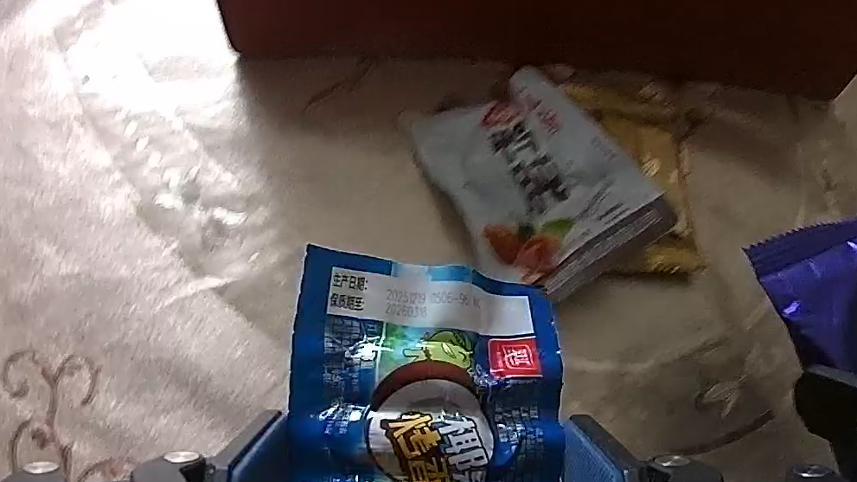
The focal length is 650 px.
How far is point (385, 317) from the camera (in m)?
0.141
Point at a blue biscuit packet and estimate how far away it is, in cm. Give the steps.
Position in the image: (427, 439)
Endpoints: (288, 427), (561, 427)
Span in the image = 561 - 288 = 273 px
Real span ≈ 5.7 cm
Depth = focal length * real span / span in the image = 650 * 5.7 / 273 = 13.6 cm
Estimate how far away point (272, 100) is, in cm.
25.2
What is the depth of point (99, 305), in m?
0.213
